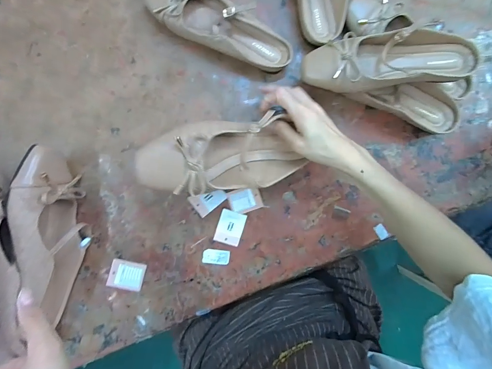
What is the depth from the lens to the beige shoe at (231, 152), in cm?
34.1
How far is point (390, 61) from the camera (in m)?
0.359
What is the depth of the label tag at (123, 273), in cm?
40.4
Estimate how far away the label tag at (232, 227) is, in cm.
42.1
